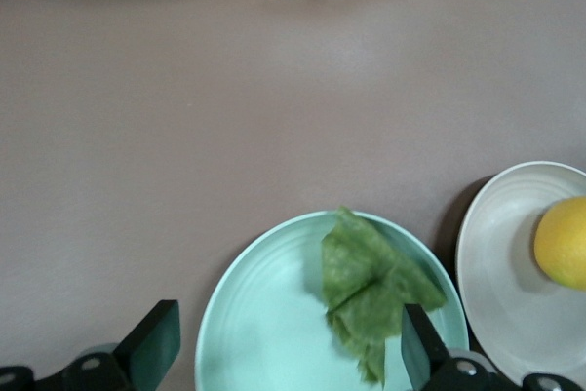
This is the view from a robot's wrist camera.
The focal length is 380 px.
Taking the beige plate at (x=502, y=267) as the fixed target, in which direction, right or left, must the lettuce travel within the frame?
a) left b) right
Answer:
b
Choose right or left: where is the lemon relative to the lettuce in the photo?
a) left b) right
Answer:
b
